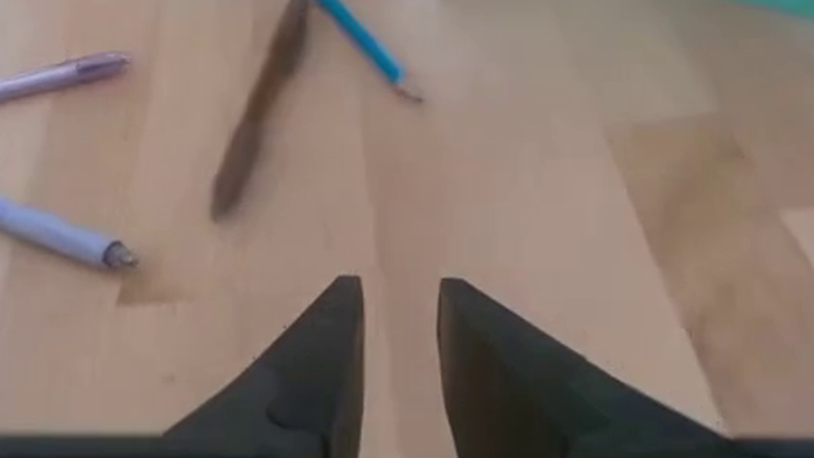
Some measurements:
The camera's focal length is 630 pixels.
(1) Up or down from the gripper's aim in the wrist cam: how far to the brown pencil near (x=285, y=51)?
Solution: Up by 22 mm.
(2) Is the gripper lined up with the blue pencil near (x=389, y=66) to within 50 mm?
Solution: Yep.
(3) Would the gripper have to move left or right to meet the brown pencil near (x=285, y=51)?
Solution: Left.
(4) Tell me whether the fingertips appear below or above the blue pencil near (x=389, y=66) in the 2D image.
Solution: Below.
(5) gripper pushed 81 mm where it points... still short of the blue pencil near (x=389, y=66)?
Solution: Yep.
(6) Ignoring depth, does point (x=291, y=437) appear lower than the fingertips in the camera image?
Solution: Yep.
